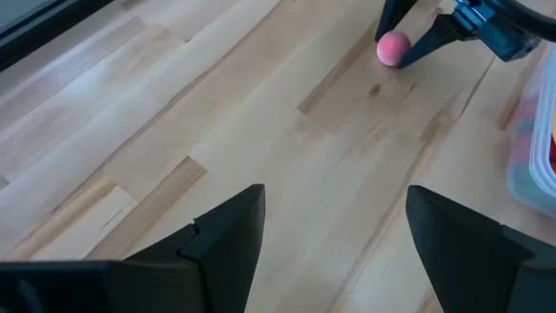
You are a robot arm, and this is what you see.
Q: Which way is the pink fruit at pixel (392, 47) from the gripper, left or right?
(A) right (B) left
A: (A) right
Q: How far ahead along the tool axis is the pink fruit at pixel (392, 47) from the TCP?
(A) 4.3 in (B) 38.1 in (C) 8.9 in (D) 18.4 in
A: (C) 8.9 in
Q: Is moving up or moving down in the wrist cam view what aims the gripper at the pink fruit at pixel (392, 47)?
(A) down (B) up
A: (B) up
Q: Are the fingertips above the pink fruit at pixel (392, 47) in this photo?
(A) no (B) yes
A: (A) no
